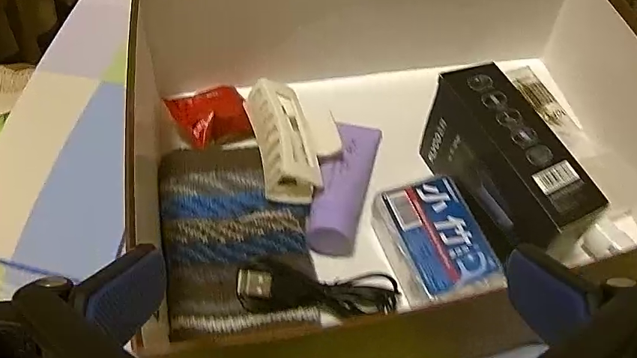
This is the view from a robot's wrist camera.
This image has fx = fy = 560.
Which way should a virtual pan shift the view, left or right, so that the red wrapper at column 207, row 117 drifts toward the edge?
Right
If the image were rotated 90 degrees counterclockwise, would the red wrapper be below or above the purple tube?
Below
A curtain is lowered over the photo from its top edge. Which of the red wrapper or the purple tube gets covered first?
The red wrapper
